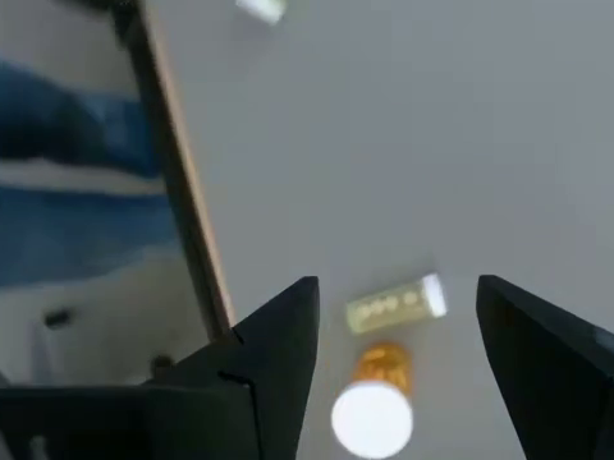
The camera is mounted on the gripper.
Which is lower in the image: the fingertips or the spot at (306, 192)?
the fingertips
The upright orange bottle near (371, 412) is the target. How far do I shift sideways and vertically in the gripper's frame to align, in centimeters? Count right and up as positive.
-0.8, -11.8
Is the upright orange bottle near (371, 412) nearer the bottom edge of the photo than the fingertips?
yes
